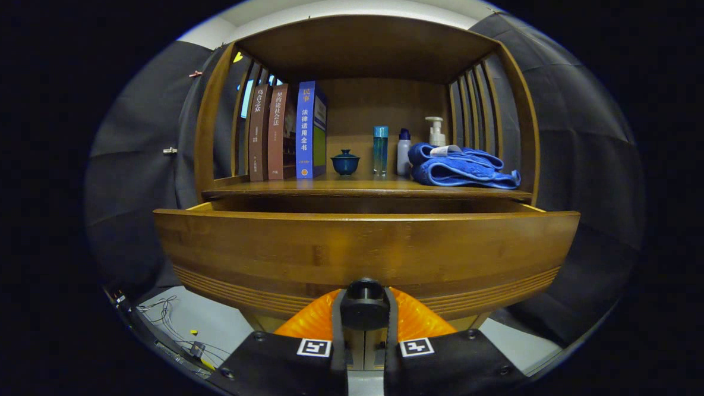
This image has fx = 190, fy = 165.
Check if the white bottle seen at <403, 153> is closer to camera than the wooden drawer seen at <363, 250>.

nope

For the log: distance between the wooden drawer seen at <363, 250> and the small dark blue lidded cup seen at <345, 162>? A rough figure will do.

I'd say 33 cm.

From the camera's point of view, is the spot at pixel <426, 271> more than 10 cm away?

yep

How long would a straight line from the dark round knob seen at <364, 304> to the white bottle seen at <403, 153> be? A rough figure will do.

Straight line: 43 cm.

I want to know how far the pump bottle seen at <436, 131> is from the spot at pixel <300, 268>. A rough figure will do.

I'd say 48 cm.

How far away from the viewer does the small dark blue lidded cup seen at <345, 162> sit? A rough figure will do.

Around 43 cm.

